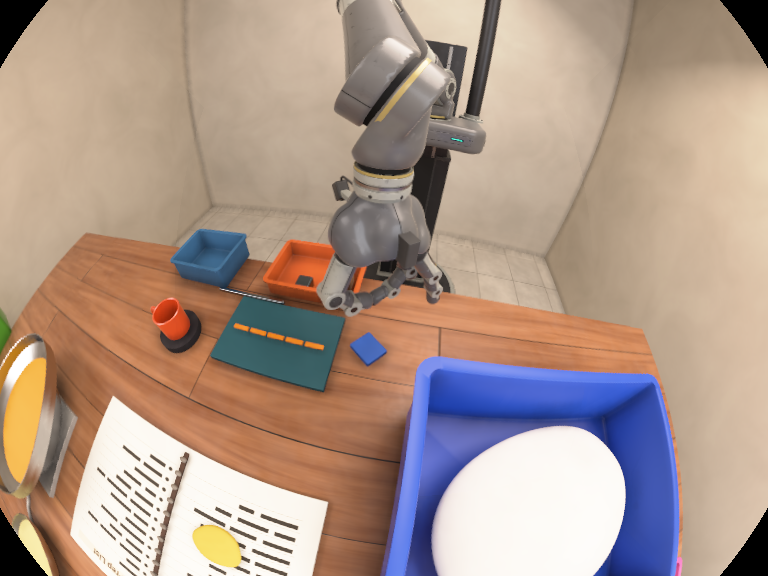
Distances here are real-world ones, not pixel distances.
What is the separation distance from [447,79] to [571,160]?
1.986 metres

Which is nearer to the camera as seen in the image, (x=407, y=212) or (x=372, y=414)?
(x=407, y=212)

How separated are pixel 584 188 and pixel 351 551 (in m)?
2.289

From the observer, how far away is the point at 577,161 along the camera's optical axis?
143.1 centimetres

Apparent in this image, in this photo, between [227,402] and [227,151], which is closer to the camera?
[227,402]

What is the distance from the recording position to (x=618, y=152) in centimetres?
107.7

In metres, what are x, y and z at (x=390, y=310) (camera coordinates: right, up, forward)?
(0.014, -0.048, 0.564)

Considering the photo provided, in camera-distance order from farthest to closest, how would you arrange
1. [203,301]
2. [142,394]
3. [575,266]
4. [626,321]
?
1. [575,266]
2. [626,321]
3. [203,301]
4. [142,394]

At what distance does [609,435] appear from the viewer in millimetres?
352

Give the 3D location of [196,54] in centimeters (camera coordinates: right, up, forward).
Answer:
(-147.9, 184.2, 113.5)

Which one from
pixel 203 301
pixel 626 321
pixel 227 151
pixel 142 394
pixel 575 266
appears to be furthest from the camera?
pixel 227 151

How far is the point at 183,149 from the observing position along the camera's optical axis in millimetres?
1604

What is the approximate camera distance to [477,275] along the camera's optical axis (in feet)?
6.049

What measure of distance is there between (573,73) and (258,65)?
2136 mm

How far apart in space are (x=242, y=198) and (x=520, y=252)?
100.98 inches

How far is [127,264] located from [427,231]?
3.056 feet

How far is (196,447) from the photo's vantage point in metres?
0.316

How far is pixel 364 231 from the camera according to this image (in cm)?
25.4

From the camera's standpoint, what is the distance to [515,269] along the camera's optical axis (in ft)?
6.366

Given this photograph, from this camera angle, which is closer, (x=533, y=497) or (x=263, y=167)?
(x=533, y=497)

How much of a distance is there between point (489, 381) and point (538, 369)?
7.4 centimetres

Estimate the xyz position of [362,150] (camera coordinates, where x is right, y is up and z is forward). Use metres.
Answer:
(-0.018, 0.115, 0.202)

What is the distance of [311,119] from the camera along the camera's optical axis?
1.586m
